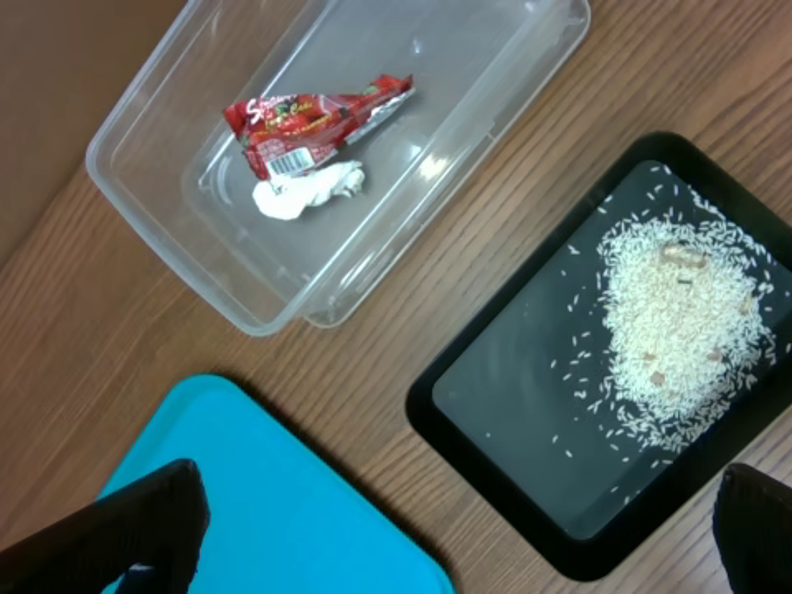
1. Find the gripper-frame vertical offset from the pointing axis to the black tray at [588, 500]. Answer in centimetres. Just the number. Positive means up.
-23.9
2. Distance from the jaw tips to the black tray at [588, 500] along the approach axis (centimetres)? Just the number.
23.3
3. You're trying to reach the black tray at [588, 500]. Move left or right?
right
